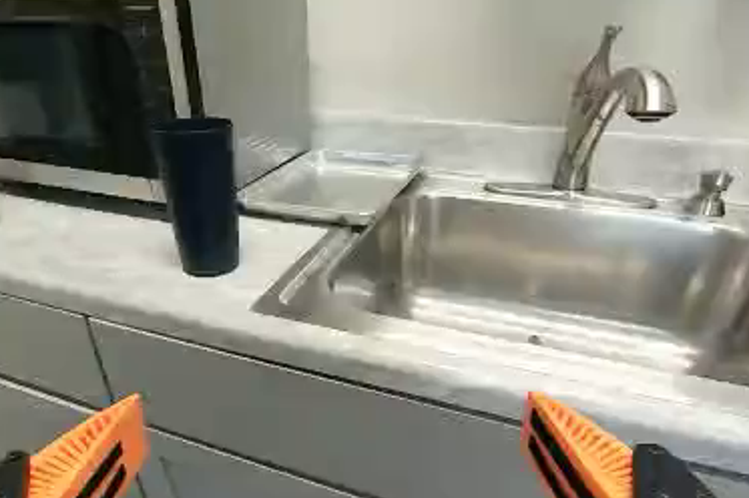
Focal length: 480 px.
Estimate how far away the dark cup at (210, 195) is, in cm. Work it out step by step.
Physical span ≈ 7.6 cm
Edge pixels: (166, 199), (236, 194)
Apparent span = √((236 - 166)² + (199 - 194)²) = 70 px
Depth = focal length × physical span / apparent span = 480 × 7.6 / 70 = 52.1 cm
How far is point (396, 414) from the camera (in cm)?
46.2
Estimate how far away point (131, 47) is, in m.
0.588
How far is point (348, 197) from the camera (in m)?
0.782
